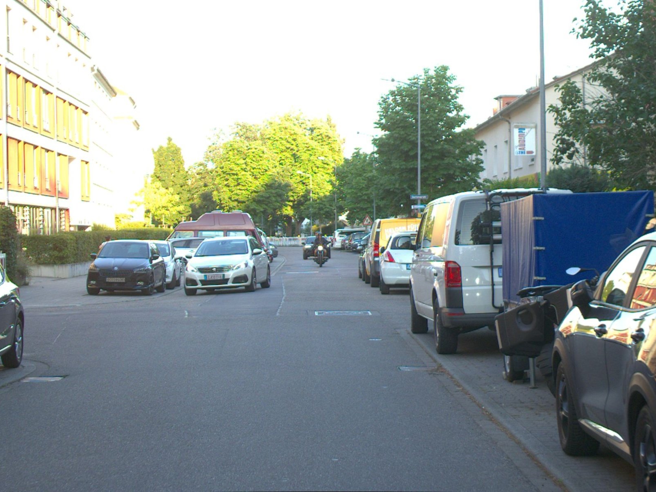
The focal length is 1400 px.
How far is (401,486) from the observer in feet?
28.1

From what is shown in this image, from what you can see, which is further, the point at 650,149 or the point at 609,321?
the point at 650,149

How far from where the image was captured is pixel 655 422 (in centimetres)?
697

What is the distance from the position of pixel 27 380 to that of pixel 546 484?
832 centimetres

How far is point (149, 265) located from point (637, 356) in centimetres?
3029

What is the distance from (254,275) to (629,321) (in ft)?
91.9

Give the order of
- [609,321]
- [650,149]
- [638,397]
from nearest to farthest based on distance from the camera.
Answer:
[638,397] < [609,321] < [650,149]

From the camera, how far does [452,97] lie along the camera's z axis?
228 ft

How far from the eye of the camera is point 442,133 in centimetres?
6729

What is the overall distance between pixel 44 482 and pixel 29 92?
68579 mm

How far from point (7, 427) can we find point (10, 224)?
26.8 m

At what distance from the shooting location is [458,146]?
67.0m

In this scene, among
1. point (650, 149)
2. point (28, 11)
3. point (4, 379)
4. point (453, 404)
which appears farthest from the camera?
point (28, 11)

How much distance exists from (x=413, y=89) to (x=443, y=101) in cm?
161

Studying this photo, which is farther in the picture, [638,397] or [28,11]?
[28,11]

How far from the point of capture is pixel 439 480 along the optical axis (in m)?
8.77

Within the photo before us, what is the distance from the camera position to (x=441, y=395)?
13.5 metres

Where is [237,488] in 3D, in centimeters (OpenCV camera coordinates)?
(-55, 145, 845)

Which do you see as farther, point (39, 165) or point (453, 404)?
point (39, 165)

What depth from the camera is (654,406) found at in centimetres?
666

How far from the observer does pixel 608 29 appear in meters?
19.6

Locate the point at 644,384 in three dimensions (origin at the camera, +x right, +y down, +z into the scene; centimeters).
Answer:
(154, 67, 682)

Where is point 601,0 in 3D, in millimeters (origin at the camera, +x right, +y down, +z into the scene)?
(3822, -3402, 19615)
